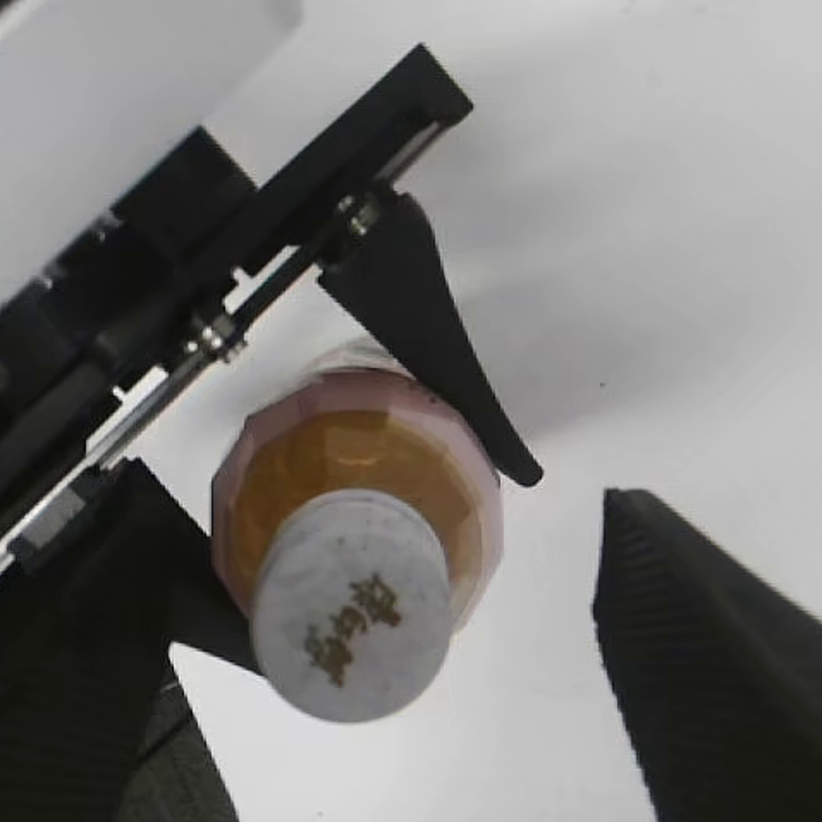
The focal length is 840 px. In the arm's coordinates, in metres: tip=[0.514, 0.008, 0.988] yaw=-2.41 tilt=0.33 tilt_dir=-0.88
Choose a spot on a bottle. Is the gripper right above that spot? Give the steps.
Bottle: at (344, 465)
Spot straight below the gripper: (389, 556)
Error right in the image ≈ -0.007 m
Error up in the image ≈ 0.006 m
Image right, in the arm's axes = (cos(yaw), sin(yaw)) = (cos(-2.41), sin(-2.41)) = (-0.744, -0.668)
Image up, in the arm's axes = (-sin(yaw), cos(yaw)) = (0.668, -0.744)
Move = error right · image right + error up · image up = -0.007 · (-0.744, -0.668) + 0.006 · (0.668, -0.744) = (0.009, 0.000) m
Target = tip + move = (0.514, 0.008) + (0.009, 0.000) = (0.523, 0.008) m
Length of the move = √(0.009² + 0.000²) = 0.009 m
Lined up (within 0.02 m)? 0.009 < 0.02, so yes
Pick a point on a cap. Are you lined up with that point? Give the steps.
Cap: at (355, 602)
Spot straight below the gripper: (389, 556)
Error right in the image ≈ -0.005 m
Error up in the image ≈ -0.006 m
Image right, in the arm's axes = (cos(yaw), sin(yaw)) = (cos(-2.41), sin(-2.41)) = (-0.744, -0.668)
Image up, in the arm's axes = (-sin(yaw), cos(yaw)) = (0.668, -0.744)
Move = error right · image right + error up · image up = -0.005 · (-0.744, -0.668) + (-0.006) · (0.668, -0.744) = (0.000, 0.008) m
Target = tip + move = (0.514, 0.008) + (0.000, 0.008) = (0.514, 0.016) m
Length of the move = √(0.000² + 0.008²) = 0.008 m
Lined up (within 0.02 m)? 0.008 < 0.02, so yes
